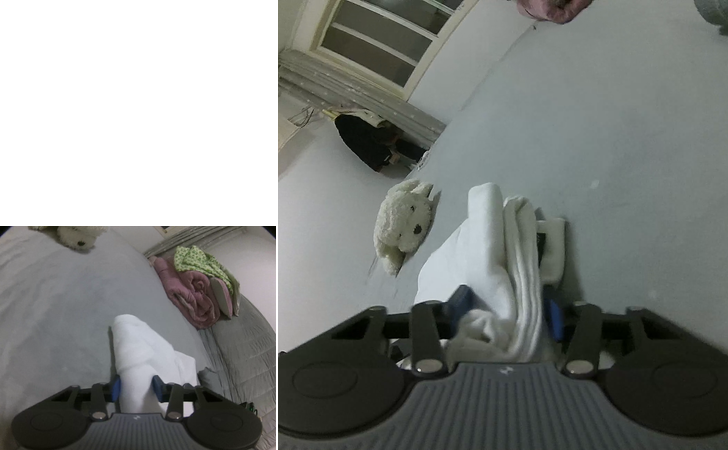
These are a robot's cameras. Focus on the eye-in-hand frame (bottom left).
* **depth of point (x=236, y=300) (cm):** 73
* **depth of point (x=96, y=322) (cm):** 15
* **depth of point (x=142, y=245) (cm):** 161
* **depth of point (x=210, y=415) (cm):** 6
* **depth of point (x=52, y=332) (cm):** 11
